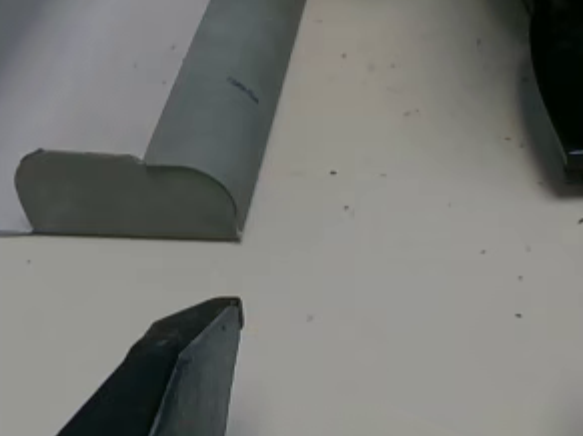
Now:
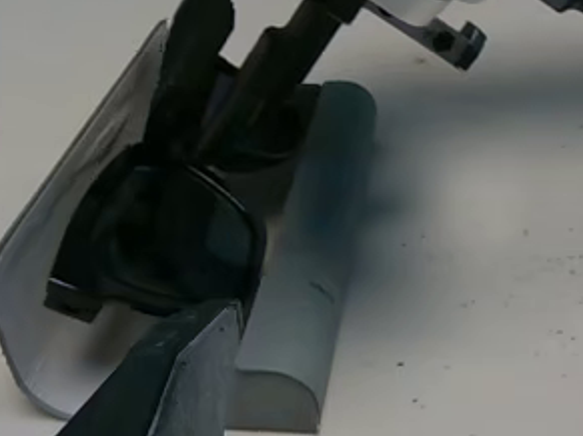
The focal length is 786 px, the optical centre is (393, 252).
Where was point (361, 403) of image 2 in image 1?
[288, 209]
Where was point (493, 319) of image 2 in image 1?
[437, 126]
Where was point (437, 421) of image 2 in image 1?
[370, 226]
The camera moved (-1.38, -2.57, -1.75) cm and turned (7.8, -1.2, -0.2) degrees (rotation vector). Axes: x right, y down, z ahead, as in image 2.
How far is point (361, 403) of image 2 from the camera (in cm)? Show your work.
Match in image 1: (288, 209)
Lens distortion: small
Corrected for the turn = (288, 209) rotated by (-7.8, 1.2, 0.2) degrees = (305, 316)
Shift in y = 316 - 403 = -87 px
Pixels from centre = 316 - 252 = 64 px
Depth = (focal length × move down - pixels from centre × move ahead) / shift = (786 × (-2.57) - 64 × (-1.75)) / (-87) = (-2020.02 - (-112)) / (-87) = -1908.02 / (-87) = 21.9 cm
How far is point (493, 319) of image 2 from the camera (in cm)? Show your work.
Match in image 1: (437, 126)
Lens distortion: small
Corrected for the turn = (437, 126) rotated by (-7.8, 1.2, 0.2) degrees = (453, 234)
Shift in y = 234 - 319 = -85 px
Pixels from centre = 234 - 252 = -18 px
Depth = (focal length × move down - pixels from centre × move ahead) / shift = (786 × (-2.57) - (-18) × (-1.75)) / (-85) = (-2020.02 - 31.5) / (-85) = -2051.52 / (-85) = 24.1 cm
